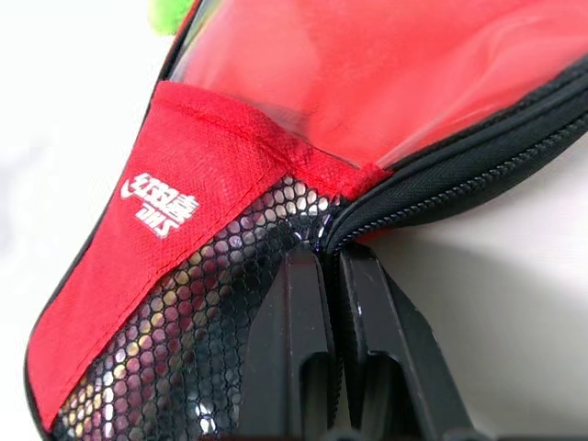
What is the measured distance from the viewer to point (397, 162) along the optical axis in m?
0.082

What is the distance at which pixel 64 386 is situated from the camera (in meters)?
0.108

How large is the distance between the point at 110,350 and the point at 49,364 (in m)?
0.030

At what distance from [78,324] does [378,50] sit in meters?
0.124

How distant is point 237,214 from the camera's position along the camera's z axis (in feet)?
0.324

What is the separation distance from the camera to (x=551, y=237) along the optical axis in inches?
3.41

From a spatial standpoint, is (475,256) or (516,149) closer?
(516,149)

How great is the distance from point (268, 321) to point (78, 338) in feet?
0.258

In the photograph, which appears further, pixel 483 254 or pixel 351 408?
pixel 483 254

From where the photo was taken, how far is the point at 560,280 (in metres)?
0.084

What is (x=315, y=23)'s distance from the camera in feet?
0.379

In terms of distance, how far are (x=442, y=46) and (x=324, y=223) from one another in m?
0.055

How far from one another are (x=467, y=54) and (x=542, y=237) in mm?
48

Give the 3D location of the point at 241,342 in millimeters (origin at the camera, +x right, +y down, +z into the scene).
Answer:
(-13, 32, 96)

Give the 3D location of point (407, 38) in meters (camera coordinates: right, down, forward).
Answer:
(0.033, -0.050, 0.099)

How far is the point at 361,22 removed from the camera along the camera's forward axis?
108 millimetres

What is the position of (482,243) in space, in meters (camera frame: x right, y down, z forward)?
(0.049, 0.006, 0.092)

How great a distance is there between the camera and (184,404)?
0.100 meters

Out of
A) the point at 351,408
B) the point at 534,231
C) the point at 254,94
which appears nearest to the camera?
the point at 351,408

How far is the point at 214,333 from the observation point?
0.325 ft

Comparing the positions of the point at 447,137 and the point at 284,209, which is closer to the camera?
the point at 447,137

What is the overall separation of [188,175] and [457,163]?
7.3cm

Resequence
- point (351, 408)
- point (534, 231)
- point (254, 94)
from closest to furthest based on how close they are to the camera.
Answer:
point (351, 408)
point (534, 231)
point (254, 94)
